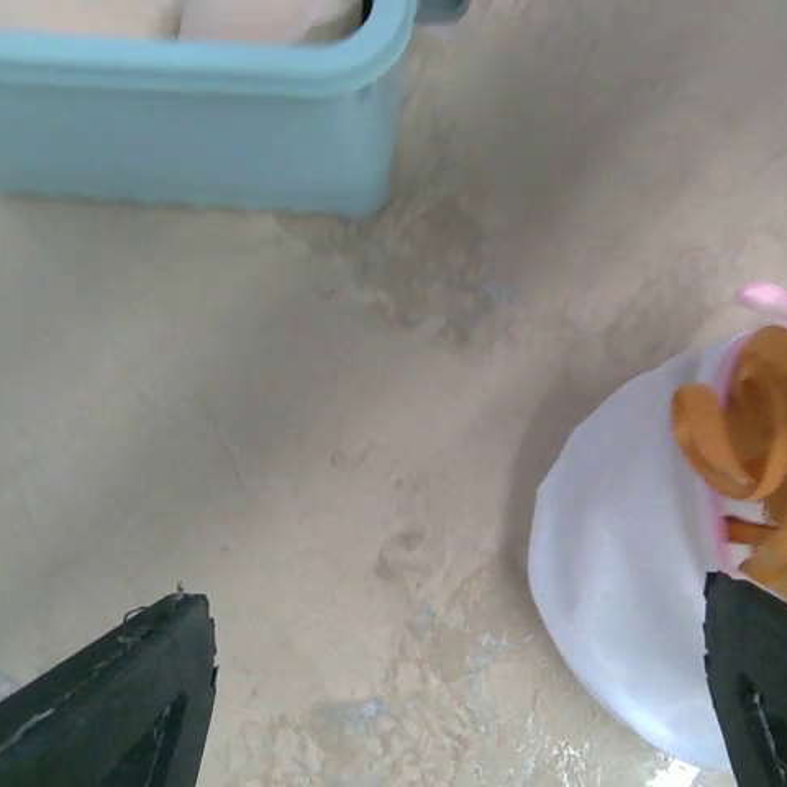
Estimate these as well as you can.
[request] Where, left or right, would the laundry bag @ (609,540) be in a left-right mirrored copy of the picture?
[reply] left
[request] Which of the image's two halves, left or right, should you print if you want the part of the laundry bag @ (609,540) out of the print?
[reply] left
